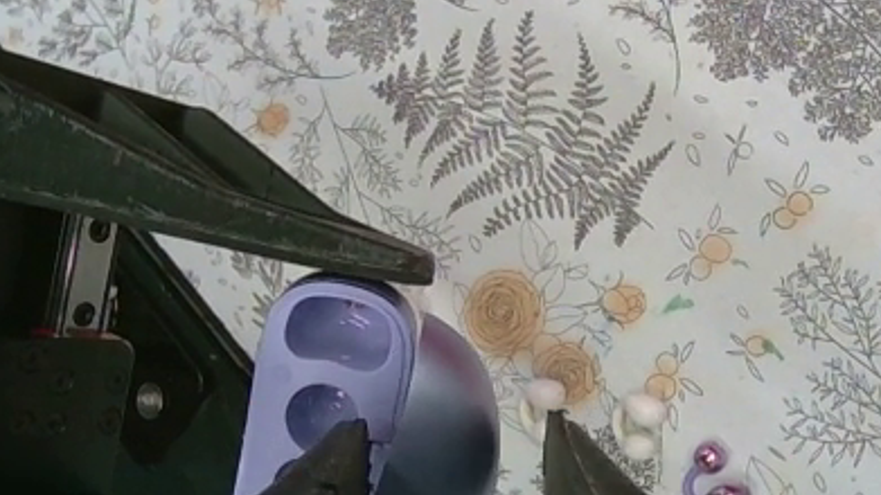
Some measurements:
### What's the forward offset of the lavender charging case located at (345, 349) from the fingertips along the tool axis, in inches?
Estimated 0.6 in.

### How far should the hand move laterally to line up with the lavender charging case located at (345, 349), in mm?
20 mm left, more or less.

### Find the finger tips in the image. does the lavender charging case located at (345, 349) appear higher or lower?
In the image, the lavender charging case located at (345, 349) appears higher than the finger tips.

